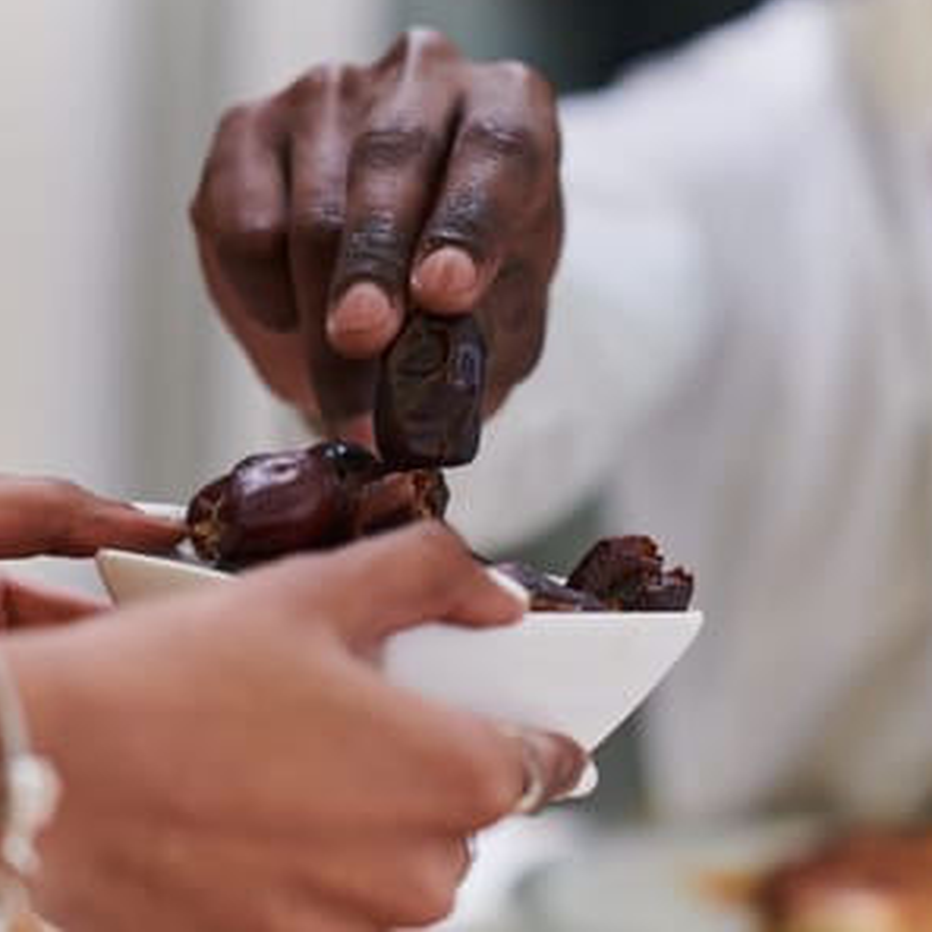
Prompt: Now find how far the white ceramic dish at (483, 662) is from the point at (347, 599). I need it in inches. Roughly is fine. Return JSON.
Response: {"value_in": 2}

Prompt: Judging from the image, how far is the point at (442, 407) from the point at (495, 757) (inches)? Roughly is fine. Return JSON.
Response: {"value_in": 5}

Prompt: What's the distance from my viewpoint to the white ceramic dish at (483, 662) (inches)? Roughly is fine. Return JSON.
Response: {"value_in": 31}

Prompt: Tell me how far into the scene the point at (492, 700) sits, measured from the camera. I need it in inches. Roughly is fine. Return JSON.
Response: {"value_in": 31}

